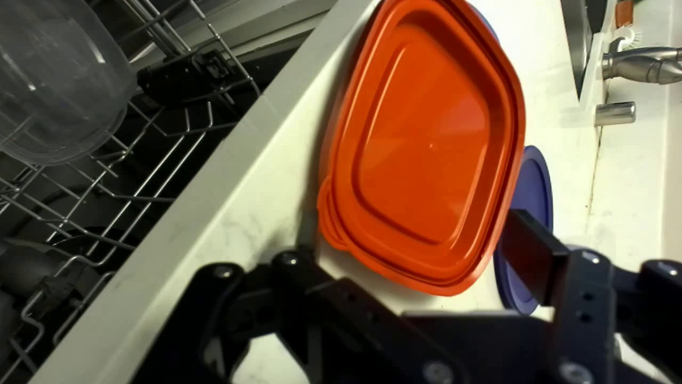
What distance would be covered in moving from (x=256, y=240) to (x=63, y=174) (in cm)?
39.2

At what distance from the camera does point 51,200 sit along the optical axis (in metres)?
0.422

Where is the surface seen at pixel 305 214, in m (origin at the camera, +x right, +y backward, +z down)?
(-0.015, -0.151, 0.009)

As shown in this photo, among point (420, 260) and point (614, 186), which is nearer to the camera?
point (420, 260)

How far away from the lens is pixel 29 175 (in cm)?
40.0

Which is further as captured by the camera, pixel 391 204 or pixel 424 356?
pixel 391 204

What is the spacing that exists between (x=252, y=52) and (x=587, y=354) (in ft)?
1.447

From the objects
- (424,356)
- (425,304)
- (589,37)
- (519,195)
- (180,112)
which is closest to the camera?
(424,356)

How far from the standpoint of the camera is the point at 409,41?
23.3cm

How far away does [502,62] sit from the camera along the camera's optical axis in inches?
10.58

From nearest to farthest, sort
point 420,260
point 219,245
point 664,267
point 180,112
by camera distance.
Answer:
point 664,267, point 219,245, point 420,260, point 180,112

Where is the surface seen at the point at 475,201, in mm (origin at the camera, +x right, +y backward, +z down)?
(94, -279, 7)

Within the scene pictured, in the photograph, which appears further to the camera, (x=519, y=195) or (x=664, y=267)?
(x=519, y=195)

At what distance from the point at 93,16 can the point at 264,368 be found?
1.260 feet

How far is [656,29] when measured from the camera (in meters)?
0.936

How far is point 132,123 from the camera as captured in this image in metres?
0.502

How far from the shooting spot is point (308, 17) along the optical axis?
1.355 feet

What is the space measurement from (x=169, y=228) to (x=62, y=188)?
35.6 cm

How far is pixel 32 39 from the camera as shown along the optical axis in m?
0.352

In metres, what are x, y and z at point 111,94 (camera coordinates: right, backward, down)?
(-0.235, -0.396, -0.100)

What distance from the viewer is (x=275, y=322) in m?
0.117

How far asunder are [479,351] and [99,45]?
0.438 meters

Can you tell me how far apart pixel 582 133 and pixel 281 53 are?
2.053 ft
